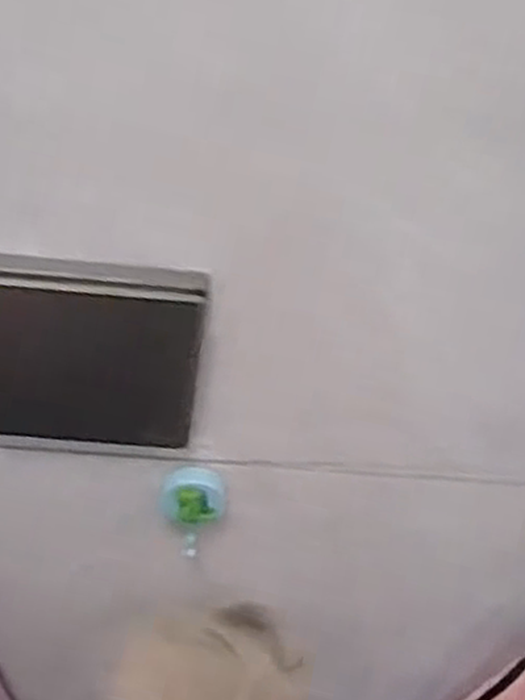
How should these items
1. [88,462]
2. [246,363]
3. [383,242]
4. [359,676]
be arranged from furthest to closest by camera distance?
[359,676]
[88,462]
[246,363]
[383,242]

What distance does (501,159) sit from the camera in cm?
30.0

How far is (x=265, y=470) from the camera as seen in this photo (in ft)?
1.311

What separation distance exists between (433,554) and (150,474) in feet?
0.524

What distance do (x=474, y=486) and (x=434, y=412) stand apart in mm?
57

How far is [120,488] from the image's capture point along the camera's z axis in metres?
0.404

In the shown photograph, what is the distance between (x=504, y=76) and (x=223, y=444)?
181 millimetres

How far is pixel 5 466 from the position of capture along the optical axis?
39.7 cm

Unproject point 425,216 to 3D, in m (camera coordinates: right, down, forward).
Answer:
(0.055, -0.045, 0.315)

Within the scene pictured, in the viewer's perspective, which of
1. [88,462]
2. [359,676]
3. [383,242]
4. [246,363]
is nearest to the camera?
[383,242]

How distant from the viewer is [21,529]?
0.426 m

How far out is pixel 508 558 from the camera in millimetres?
462

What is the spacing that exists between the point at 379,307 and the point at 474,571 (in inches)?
7.92

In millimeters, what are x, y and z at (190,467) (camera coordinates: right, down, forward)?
(-32, 52, 392)

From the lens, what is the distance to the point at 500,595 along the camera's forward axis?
1.650ft

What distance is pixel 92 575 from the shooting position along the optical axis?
439 mm

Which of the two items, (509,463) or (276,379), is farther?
(509,463)

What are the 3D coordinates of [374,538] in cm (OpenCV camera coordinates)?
(5.5, 9.4, 44.2)

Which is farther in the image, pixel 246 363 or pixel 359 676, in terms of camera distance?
pixel 359 676

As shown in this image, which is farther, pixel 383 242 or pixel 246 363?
pixel 246 363

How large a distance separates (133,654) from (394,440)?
0.169m

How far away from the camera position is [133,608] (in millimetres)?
439

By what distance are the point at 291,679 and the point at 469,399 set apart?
0.176 meters
